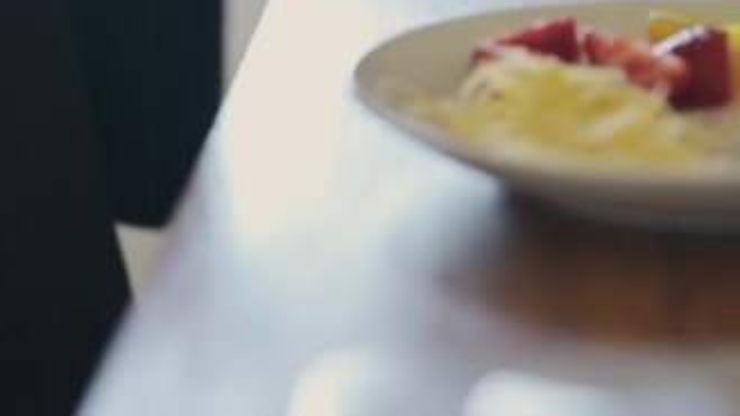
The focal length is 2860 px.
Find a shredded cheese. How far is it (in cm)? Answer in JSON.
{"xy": [566, 114], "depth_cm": 93.5}
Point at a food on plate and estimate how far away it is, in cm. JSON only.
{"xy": [643, 84], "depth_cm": 97.1}
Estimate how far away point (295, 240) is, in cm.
92.7
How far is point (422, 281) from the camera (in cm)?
90.0
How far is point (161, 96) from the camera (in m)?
1.601
